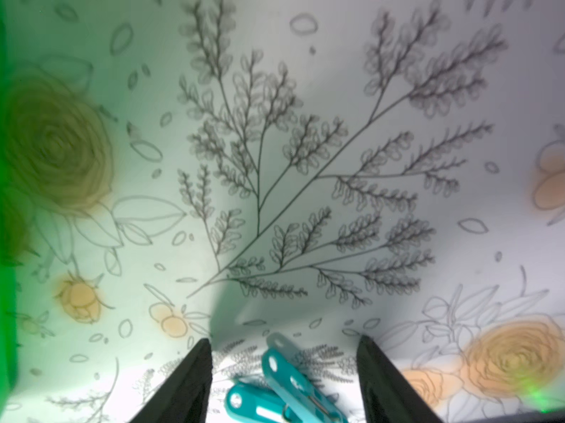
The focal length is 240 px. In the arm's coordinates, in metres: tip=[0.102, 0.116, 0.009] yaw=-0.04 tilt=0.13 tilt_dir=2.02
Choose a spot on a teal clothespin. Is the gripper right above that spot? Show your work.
Teal clothespin: at (296, 406)
Spot straight below the gripper: (284, 346)
Gap right in the image ≈ 0.006 m
Gap up in the image ≈ -0.022 m
Image right, in the arm's axes = (cos(yaw), sin(yaw)) = (cos(-0.04), sin(-0.04)) = (0.999, -0.040)
Image up, in the arm's axes = (-sin(yaw), cos(yaw)) = (0.040, 0.999)
Move = gap right × image right + gap up × image up = 0.006 × (0.999, -0.040) + (-0.022) × (0.040, 0.999) = (0.005, -0.022) m
Target = tip + move = (0.102, 0.116) + (0.005, -0.022) = (0.107, 0.094) m
Distance to move = √(0.005² + (-0.022)²) = 0.023 m
Lined up (within 0.02 m)? 0.023 ≥ 0.02, so no
